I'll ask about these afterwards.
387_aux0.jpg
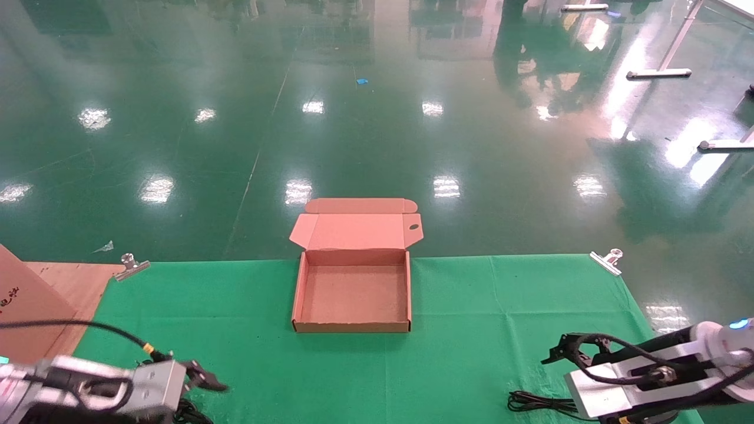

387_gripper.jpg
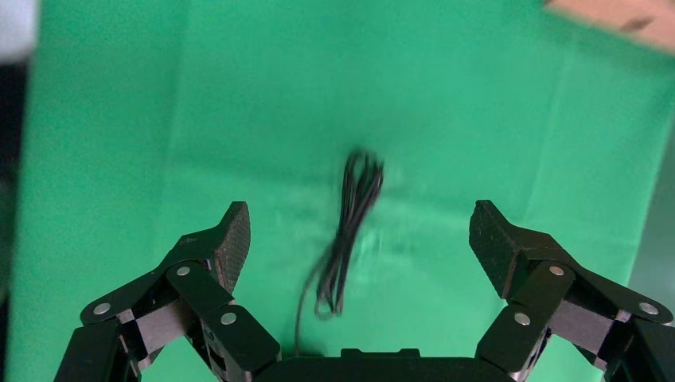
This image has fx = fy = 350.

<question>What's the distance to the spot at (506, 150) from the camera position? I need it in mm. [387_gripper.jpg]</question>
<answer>354</answer>
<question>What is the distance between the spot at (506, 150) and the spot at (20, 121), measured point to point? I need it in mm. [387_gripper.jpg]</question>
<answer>421</answer>
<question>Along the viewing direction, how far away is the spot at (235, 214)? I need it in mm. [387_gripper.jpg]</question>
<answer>132</answer>
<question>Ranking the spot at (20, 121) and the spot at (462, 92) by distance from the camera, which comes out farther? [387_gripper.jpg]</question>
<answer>spot at (462, 92)</answer>
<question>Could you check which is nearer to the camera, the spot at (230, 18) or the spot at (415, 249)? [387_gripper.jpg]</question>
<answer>spot at (230, 18)</answer>
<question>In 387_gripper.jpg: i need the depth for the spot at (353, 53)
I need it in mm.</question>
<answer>302</answer>
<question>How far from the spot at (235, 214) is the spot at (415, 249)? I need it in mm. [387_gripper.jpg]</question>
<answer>248</answer>
